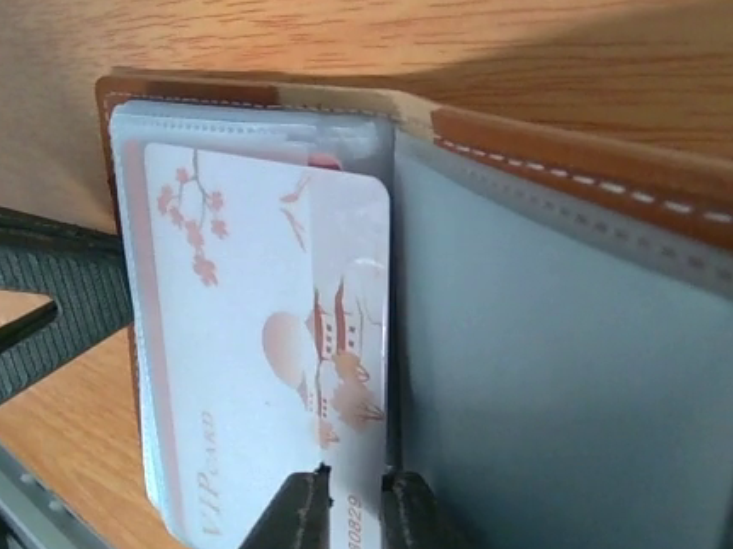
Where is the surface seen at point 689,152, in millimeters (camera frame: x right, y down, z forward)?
(34, -13, 70)

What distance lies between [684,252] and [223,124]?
67 millimetres

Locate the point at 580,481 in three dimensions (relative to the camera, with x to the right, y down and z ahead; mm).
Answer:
(24, 23, 74)

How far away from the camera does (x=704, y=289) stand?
6.2 centimetres

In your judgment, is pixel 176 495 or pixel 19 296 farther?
pixel 19 296

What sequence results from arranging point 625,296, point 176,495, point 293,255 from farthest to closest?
point 176,495, point 293,255, point 625,296

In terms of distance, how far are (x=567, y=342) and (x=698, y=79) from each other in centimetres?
3.0

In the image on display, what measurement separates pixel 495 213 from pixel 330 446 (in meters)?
0.05

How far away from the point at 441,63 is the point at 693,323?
46 mm

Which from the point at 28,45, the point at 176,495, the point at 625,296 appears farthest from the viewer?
the point at 28,45

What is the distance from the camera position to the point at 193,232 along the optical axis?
0.11 meters

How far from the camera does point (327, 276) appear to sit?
93 mm

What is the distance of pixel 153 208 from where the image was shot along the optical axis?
121mm

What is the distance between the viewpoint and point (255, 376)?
4.36 inches

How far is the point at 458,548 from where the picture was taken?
0.07 m

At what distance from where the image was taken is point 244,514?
125 millimetres

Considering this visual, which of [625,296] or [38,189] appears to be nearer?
[625,296]

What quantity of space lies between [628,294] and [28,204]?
0.18 meters

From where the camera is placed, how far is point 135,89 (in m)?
0.14

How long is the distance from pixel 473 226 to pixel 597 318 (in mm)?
18

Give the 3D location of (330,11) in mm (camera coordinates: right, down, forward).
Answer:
(-5, -39, 98)

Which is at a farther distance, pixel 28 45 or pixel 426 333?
pixel 28 45

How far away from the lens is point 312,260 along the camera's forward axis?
0.10m
